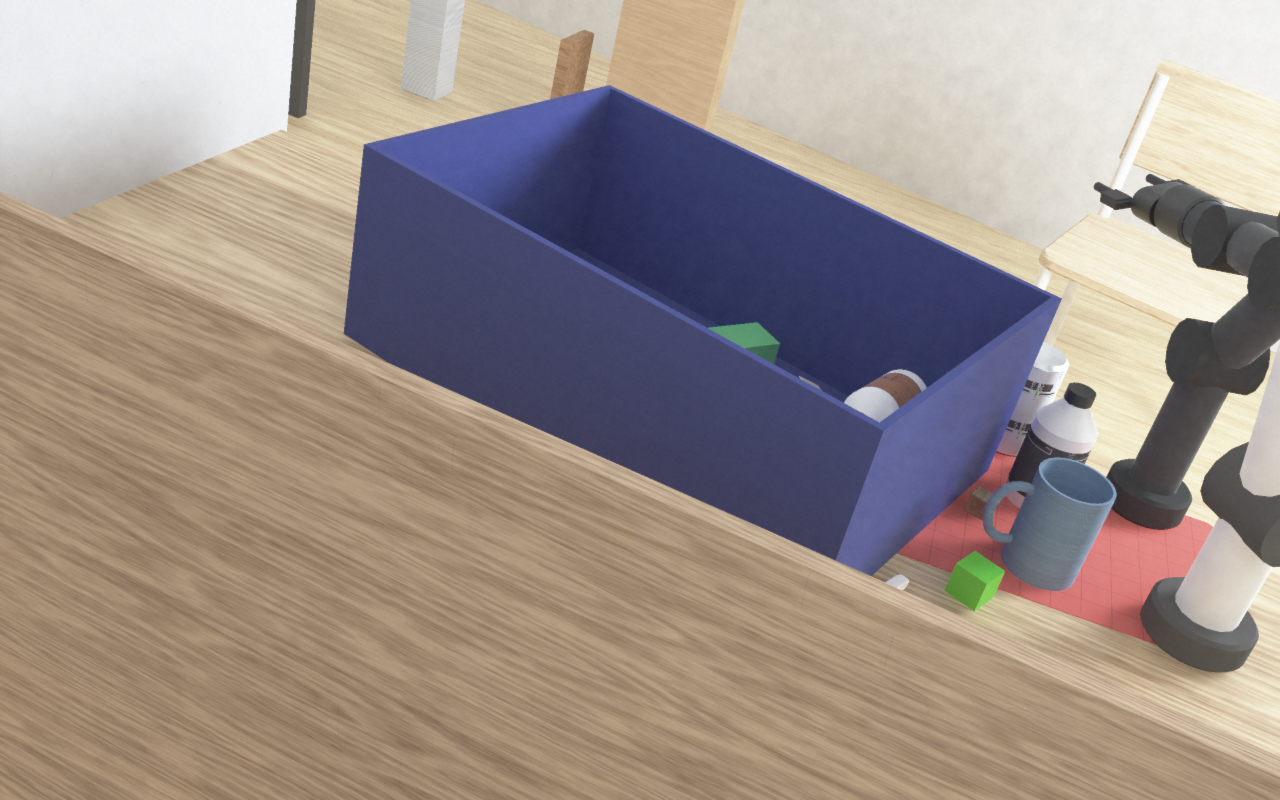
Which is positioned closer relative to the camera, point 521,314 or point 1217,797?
point 1217,797

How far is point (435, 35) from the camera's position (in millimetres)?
4097

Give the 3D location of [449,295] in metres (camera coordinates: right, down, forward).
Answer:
(-0.188, -0.103, 1.317)

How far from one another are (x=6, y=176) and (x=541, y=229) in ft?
1.945

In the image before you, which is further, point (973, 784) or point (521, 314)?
point (521, 314)

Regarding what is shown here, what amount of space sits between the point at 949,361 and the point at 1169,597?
335 millimetres

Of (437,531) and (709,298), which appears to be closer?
(437,531)

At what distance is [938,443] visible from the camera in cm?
123.4

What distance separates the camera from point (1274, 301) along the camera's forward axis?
4.036 ft

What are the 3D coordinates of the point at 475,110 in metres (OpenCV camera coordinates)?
(-0.519, -0.914, 4.214)

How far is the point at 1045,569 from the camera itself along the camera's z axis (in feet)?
4.265

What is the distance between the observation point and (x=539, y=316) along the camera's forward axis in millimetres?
1253

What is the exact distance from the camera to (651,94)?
12.622 ft

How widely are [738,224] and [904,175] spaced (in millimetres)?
3002

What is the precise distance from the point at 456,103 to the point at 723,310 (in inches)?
111.36

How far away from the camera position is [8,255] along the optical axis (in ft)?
3.580

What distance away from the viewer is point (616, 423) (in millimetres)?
1239
